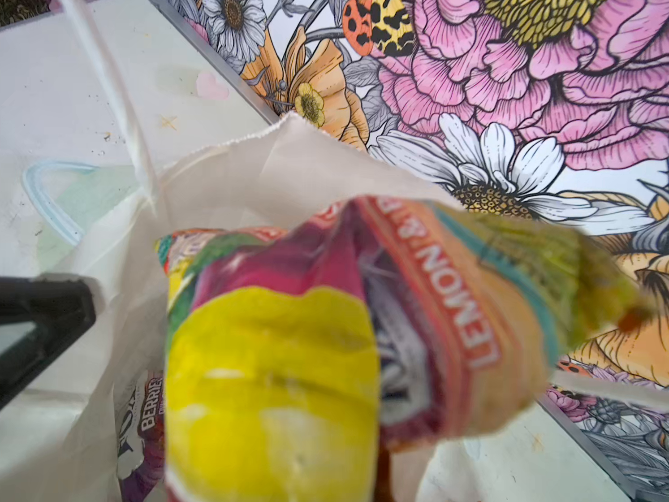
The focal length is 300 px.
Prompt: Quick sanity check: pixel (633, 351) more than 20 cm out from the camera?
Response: Yes

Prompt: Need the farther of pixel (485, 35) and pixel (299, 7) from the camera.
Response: Pixel (299, 7)

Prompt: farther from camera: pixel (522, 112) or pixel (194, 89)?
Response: Pixel (194, 89)

